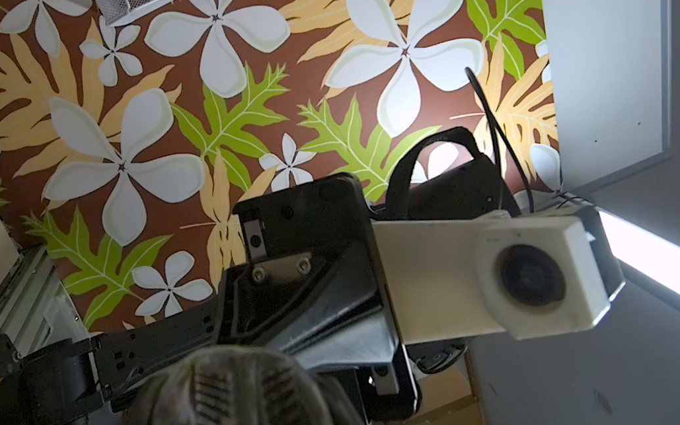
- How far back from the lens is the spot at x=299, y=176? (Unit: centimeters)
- 77.6 cm
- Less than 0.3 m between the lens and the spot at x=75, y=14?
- nope
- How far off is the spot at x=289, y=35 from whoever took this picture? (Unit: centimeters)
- 68.2 cm
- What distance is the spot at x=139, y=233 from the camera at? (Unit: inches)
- 28.7 in
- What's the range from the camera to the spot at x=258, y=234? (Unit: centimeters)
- 21.7 cm
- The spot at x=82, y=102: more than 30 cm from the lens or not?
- yep
